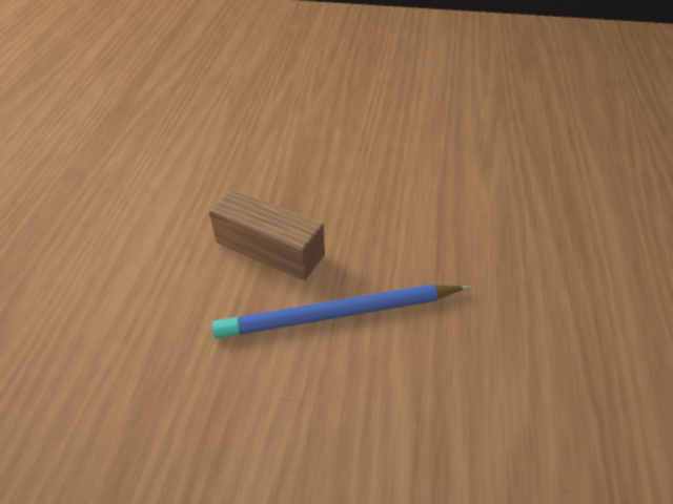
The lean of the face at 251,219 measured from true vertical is 90°.
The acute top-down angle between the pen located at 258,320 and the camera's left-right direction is 11°.
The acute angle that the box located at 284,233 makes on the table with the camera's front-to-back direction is 60°.
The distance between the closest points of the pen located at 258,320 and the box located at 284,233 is 2.1cm.
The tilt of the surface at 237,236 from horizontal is 90°.
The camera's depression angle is 48°.
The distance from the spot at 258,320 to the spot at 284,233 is 4.9cm.
